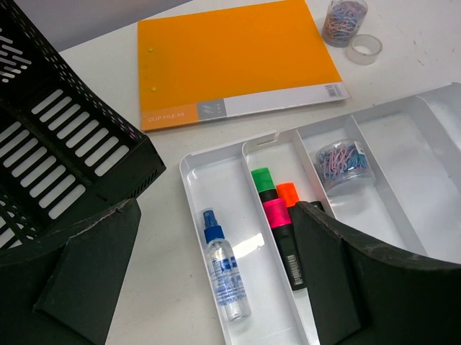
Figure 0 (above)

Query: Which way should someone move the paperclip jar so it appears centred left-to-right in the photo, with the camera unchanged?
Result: left
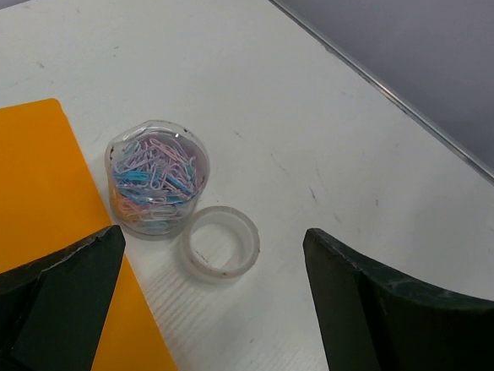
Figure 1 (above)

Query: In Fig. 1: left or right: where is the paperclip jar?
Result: left
